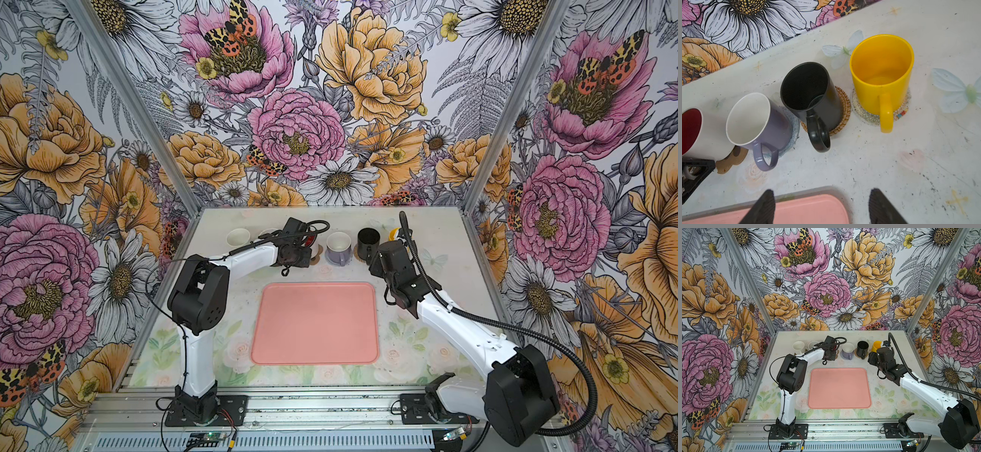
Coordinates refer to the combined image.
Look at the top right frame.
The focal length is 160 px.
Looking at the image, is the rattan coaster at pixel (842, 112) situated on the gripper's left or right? For the rattan coaster at pixel (842, 112), it's right.
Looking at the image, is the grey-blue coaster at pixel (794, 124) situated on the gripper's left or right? For the grey-blue coaster at pixel (794, 124), it's left.
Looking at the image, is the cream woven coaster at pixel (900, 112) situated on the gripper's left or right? For the cream woven coaster at pixel (900, 112), it's right.
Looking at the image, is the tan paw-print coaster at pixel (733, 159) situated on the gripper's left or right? For the tan paw-print coaster at pixel (733, 159), it's left.
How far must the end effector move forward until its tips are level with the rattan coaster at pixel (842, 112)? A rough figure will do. 8 in from the fingertips.
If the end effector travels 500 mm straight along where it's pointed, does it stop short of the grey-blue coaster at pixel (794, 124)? Nope
